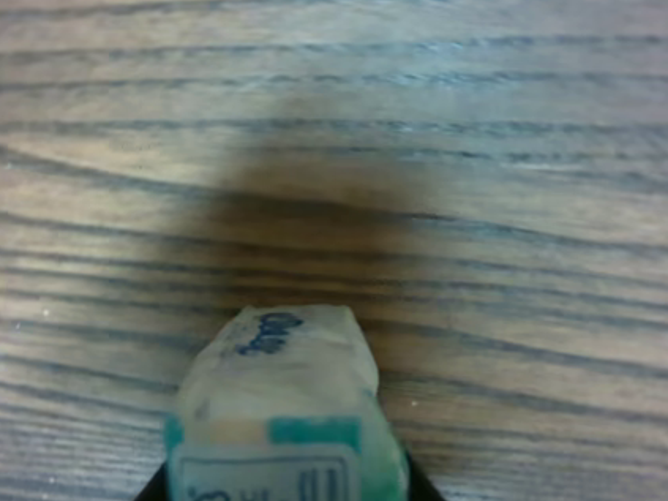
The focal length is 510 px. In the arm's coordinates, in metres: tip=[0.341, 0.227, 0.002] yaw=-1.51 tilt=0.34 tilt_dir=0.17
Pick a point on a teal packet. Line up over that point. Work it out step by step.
Teal packet: pixel (288, 467)
Where the gripper would land: (307, 416)
Gap right in the image ≈ 0.000 m
Gap up in the image ≈ 0.013 m (measured in the arm's xy plane; from this camera angle, the point appears below the landing spot)
Image right, in the arm's axes = (cos(yaw), sin(yaw)) = (cos(-1.51), sin(-1.51)) = (0.061, -0.998)
Image up, in the arm's axes = (-sin(yaw), cos(yaw)) = (0.998, 0.061)
Move = gap right · image right + gap up · image up = 0.000 · (0.061, -0.998) + 0.013 · (0.998, 0.061) = (0.013, 0.001) m
New position = tip + move = (0.341, 0.227) + (0.013, 0.001) = (0.354, 0.228) m
Length of the move = √(0.013² + 0.001²) = 0.013 m
Lined up before moving (within 0.02 m)? 0.013 < 0.02, so yes
